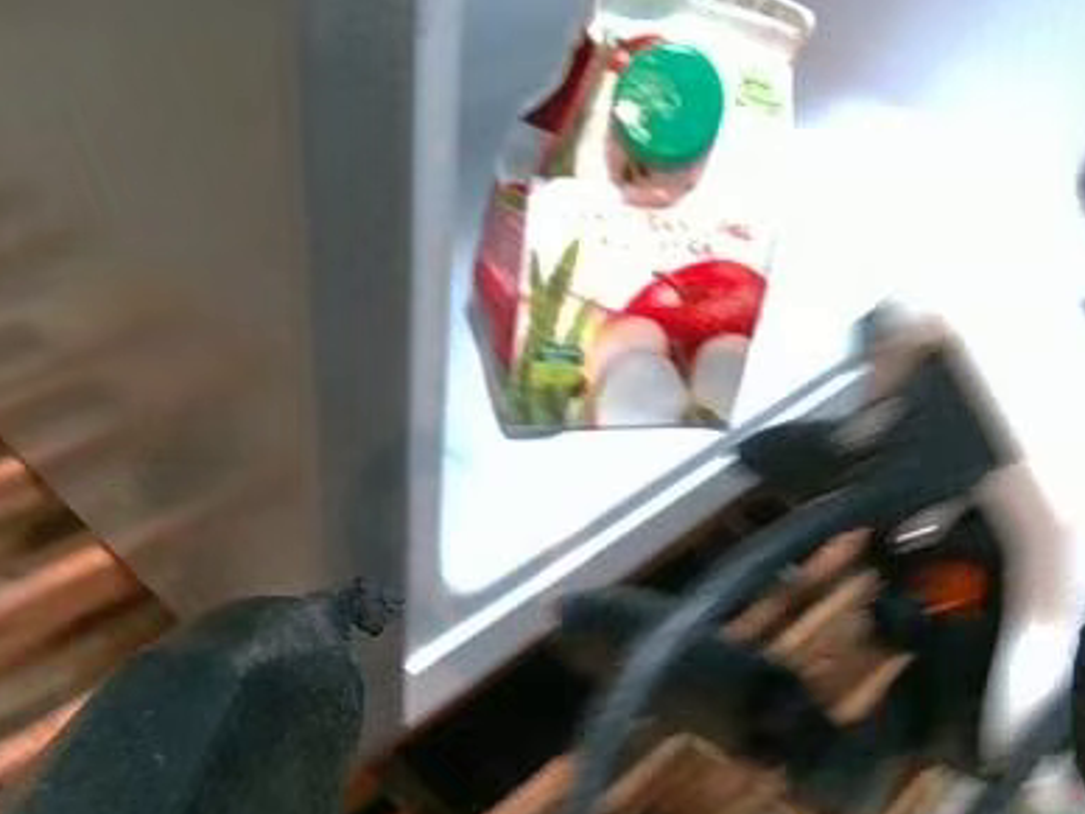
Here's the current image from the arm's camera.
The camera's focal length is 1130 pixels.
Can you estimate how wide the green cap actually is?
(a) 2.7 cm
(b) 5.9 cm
(a)
